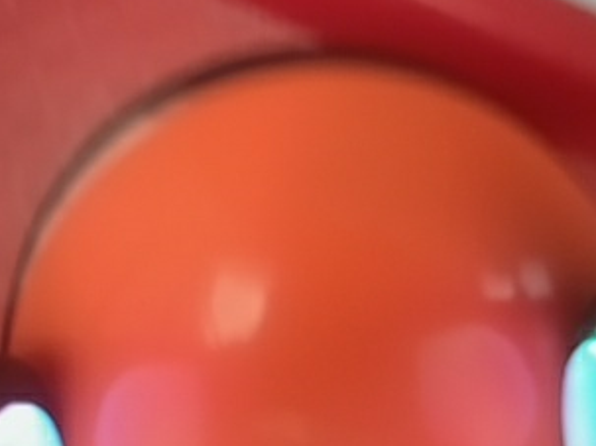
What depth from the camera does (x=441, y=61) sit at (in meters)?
0.10

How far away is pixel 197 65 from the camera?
4.13 inches

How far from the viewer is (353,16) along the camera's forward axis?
0.326ft

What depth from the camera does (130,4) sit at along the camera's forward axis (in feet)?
0.34

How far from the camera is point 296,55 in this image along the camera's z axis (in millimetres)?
106

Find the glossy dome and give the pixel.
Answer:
[317,366]

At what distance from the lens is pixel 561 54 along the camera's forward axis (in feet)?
0.30
